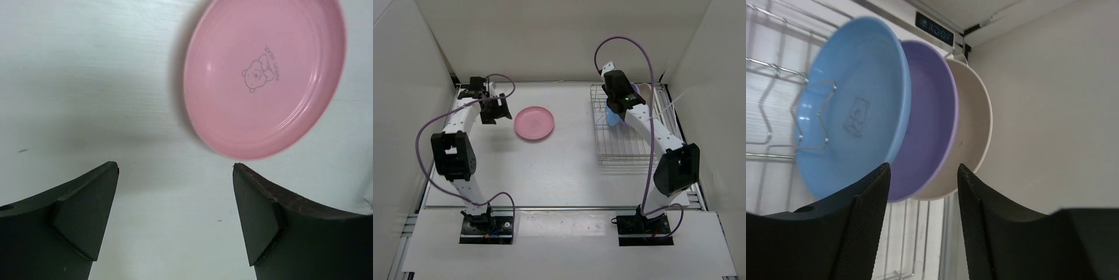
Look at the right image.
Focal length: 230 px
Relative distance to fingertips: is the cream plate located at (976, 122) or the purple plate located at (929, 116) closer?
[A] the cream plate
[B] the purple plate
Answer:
B
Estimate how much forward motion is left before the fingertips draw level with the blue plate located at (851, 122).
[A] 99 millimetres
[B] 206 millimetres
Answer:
A
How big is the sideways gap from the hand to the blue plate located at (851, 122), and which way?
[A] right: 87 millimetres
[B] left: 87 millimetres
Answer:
B
